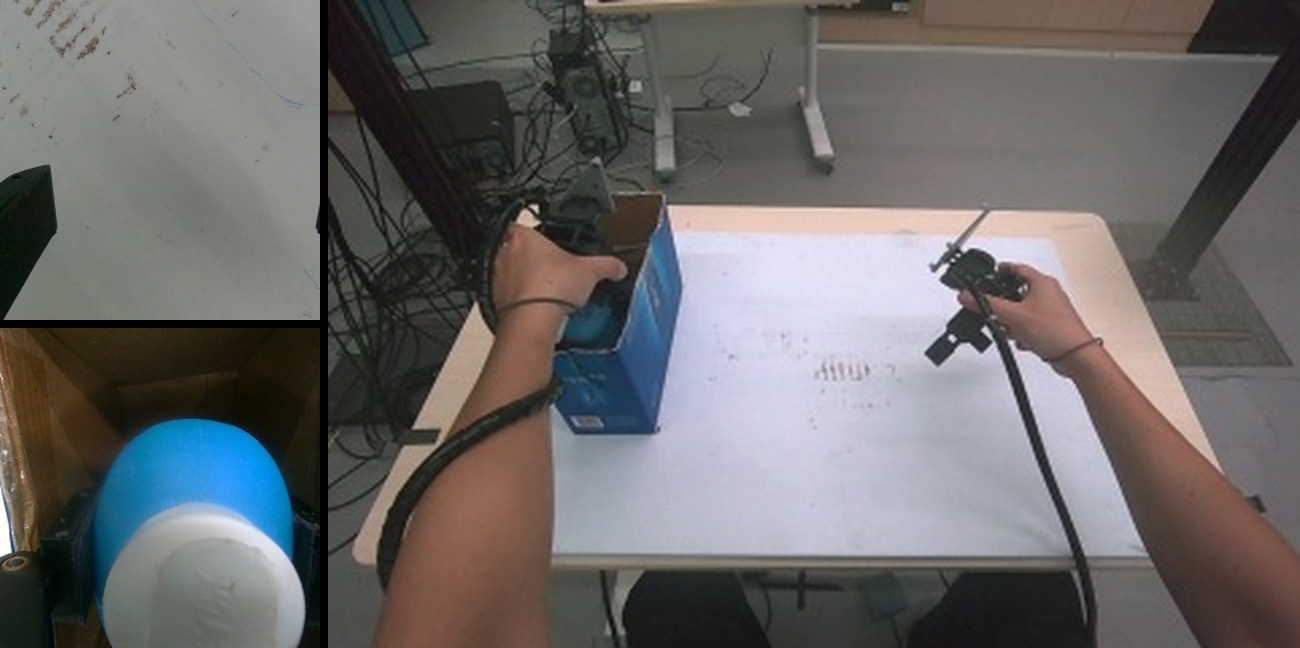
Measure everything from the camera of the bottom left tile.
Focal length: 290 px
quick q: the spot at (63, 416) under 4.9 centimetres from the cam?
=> No.
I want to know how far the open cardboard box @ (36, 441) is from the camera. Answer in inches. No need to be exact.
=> 3 inches.
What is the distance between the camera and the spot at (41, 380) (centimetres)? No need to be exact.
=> 9 centimetres.
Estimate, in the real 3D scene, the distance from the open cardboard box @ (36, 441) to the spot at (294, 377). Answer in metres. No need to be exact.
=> 0.09 metres.
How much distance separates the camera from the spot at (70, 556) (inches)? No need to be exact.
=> 3 inches.
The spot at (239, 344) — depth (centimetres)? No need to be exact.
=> 15 centimetres.
